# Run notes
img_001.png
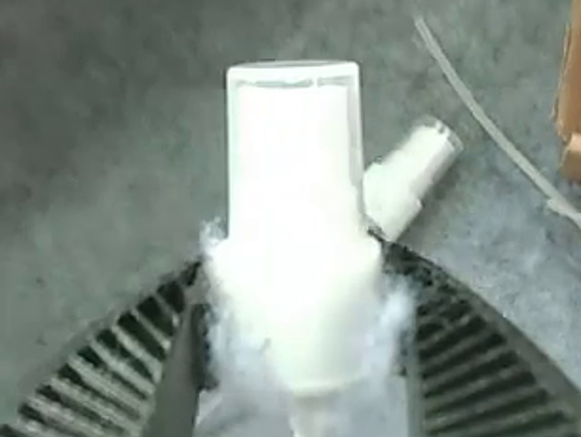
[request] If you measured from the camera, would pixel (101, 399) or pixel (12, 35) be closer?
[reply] Pixel (101, 399).
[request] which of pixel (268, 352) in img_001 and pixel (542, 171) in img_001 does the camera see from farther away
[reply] Pixel (542, 171) in img_001.
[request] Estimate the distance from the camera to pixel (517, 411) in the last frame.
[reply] 92 millimeters.
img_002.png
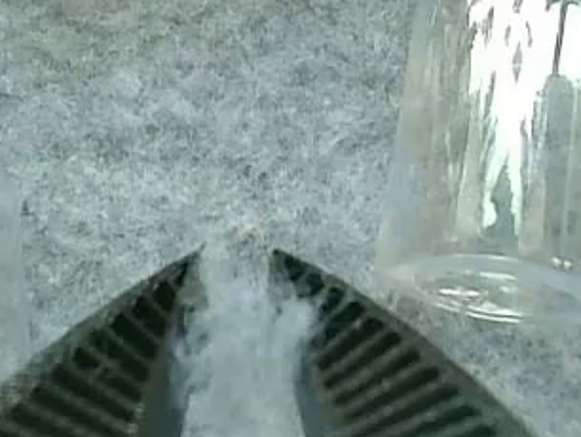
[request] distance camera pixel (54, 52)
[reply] 178 millimeters.
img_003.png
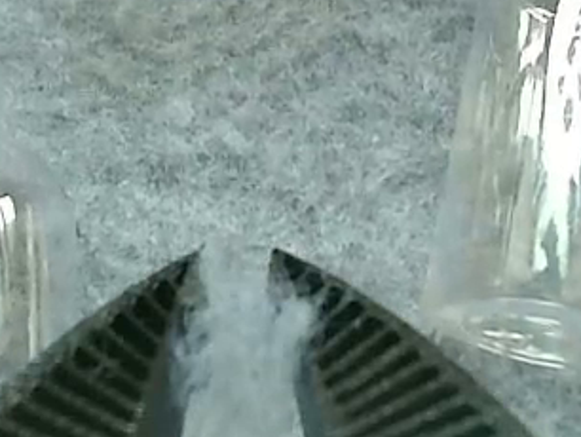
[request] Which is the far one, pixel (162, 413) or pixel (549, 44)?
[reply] Pixel (549, 44).
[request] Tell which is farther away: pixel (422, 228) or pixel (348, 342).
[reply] Pixel (422, 228).
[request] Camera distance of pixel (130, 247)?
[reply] 172 millimeters.
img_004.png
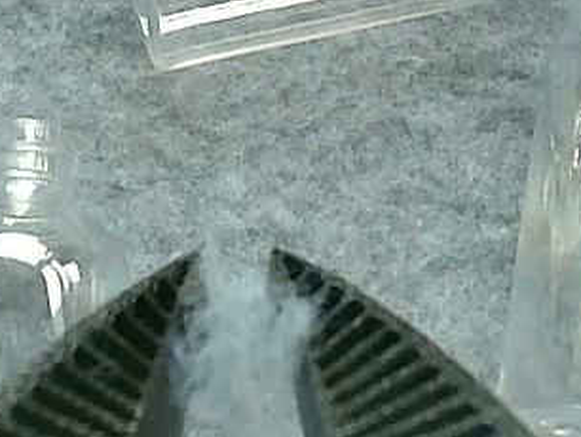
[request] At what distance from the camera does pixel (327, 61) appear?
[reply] 205 millimeters.
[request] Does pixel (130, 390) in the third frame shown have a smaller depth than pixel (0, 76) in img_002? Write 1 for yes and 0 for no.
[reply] 1
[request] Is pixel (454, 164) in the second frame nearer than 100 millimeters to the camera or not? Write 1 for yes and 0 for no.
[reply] 0
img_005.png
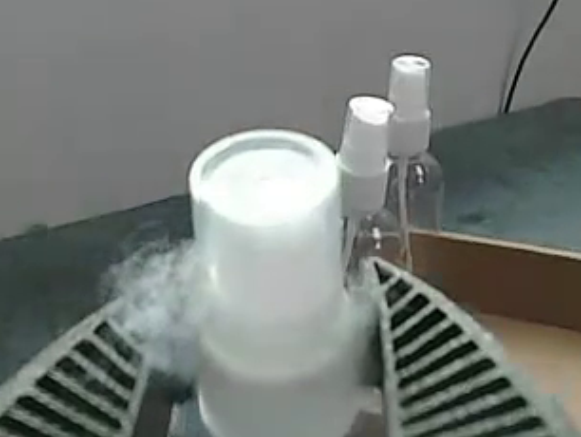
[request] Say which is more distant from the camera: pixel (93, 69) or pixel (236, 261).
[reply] Pixel (93, 69).
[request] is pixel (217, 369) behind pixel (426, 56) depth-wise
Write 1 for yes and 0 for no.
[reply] 0
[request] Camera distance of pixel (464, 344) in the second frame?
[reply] 168 millimeters.
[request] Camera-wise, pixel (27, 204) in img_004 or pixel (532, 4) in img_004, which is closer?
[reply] Pixel (27, 204) in img_004.
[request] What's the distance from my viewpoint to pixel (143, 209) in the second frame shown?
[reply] 170 millimeters.
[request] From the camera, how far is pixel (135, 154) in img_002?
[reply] 173 millimeters.
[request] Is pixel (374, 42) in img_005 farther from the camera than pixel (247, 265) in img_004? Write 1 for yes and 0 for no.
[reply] 1
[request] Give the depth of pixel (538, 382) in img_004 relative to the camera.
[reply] 181 millimeters.
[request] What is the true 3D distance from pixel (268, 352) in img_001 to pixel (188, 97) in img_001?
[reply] 239 millimeters.
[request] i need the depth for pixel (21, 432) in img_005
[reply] 92 millimeters.
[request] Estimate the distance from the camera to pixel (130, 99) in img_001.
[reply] 351 millimeters.
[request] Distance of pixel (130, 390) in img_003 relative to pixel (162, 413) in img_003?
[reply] 9 millimeters.
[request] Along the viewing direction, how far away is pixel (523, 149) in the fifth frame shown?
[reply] 671 millimeters.
